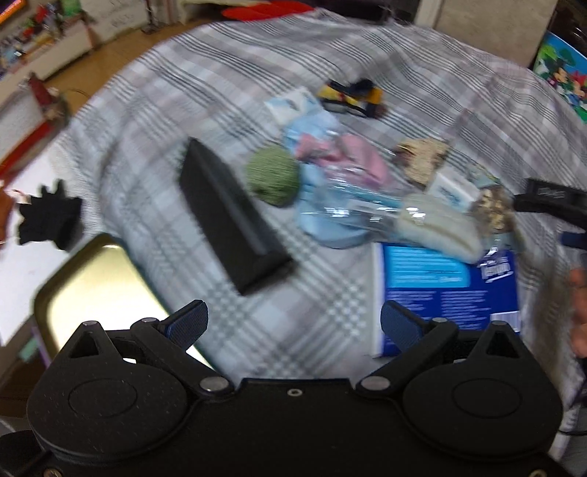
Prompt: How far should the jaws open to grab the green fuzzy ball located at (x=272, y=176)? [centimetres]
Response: Around 6.4cm across.

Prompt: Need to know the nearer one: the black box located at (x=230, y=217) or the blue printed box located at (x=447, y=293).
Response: The blue printed box, I think.

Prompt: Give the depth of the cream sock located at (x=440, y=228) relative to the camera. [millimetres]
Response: Its depth is about 203mm.

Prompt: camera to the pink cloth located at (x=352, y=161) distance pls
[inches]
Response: The camera is 10.4in from the pink cloth located at (x=352, y=161).

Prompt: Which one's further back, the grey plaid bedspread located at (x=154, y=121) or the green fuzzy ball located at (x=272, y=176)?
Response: The grey plaid bedspread sits farther back.

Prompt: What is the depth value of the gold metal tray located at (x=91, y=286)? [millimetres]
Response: Maybe 314mm.

